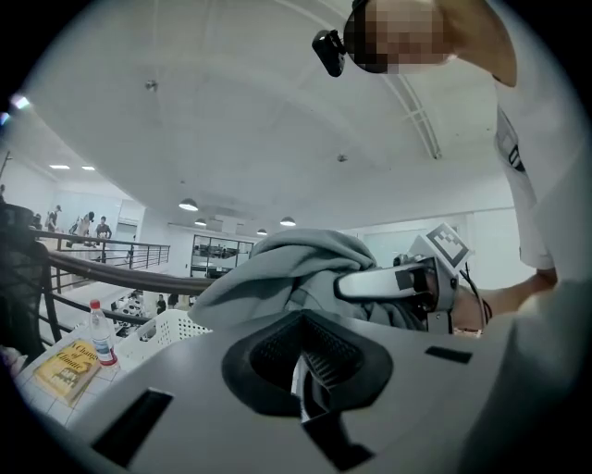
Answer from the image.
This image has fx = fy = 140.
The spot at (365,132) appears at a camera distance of 2.10 m.
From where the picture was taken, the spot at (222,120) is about 1.98 m away.
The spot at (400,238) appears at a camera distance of 4.07 m.
